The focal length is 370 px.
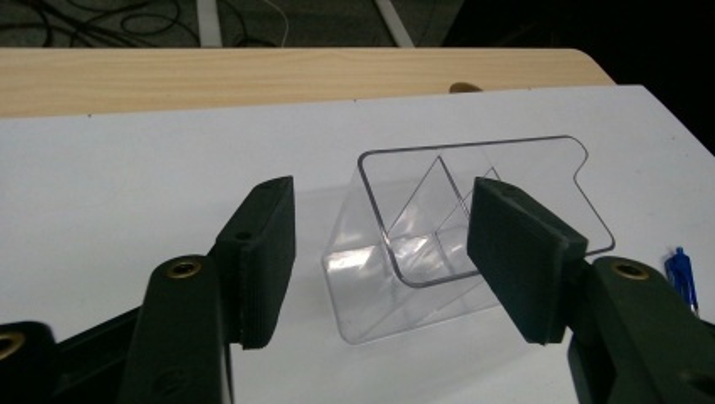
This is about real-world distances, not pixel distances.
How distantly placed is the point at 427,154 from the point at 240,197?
136 mm

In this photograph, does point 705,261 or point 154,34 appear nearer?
point 705,261

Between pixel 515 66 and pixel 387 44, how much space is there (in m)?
1.10

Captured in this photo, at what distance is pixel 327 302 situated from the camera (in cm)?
22.2

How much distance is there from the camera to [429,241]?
22.9 centimetres

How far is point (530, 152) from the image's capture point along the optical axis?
7.62 inches

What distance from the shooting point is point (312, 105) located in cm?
30.3

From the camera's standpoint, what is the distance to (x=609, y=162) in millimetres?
355

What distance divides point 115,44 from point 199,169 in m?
1.18

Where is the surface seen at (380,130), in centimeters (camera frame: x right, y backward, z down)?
(2.0, -30.5, -5.9)

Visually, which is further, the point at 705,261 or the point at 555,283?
the point at 705,261

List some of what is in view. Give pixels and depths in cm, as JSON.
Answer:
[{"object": "organiser", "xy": [439, 244], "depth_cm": 23.0}]

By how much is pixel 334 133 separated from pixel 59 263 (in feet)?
0.64

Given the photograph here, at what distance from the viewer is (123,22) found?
117.9 centimetres

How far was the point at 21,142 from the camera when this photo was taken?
0.23 metres

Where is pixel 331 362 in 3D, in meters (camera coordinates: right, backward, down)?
(-0.014, -0.203, 0.090)

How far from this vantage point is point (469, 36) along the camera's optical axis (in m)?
1.28
